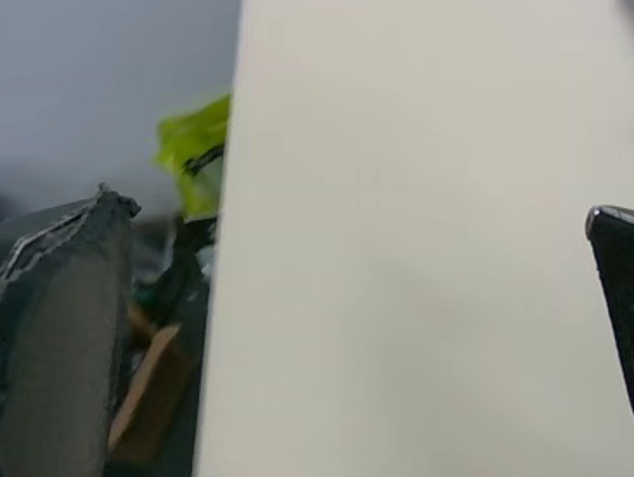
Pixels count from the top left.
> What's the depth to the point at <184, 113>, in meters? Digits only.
0.894
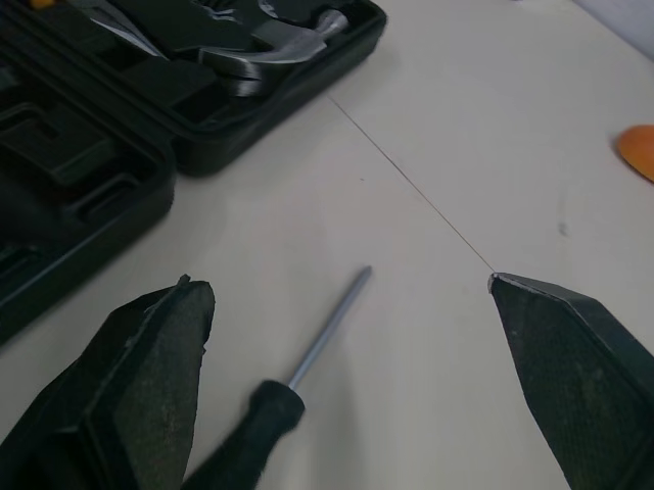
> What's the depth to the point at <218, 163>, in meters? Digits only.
0.197
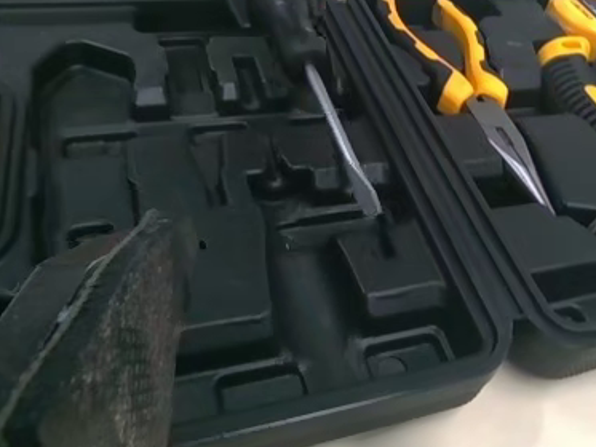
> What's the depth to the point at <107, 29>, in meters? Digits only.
0.293
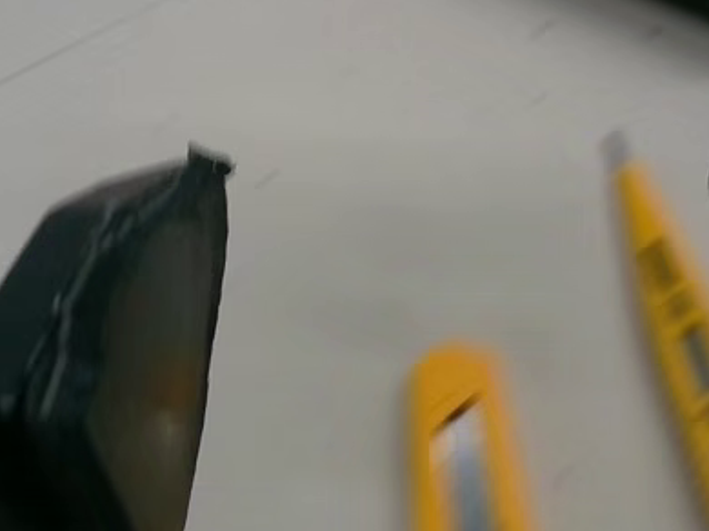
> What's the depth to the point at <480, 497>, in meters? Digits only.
0.180
